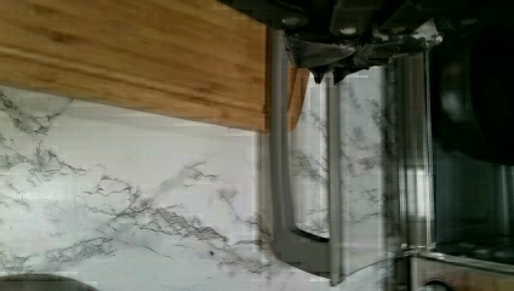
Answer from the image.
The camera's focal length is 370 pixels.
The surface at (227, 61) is 0.8 inches above the countertop.
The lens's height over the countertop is 11.9 inches.
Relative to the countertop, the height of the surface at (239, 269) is 0.0 inches.
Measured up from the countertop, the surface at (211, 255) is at 0.0 inches.
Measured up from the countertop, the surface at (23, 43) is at 0.7 inches.
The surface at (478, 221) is 1.3 inches above the countertop.
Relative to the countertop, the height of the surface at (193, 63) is 0.8 inches.
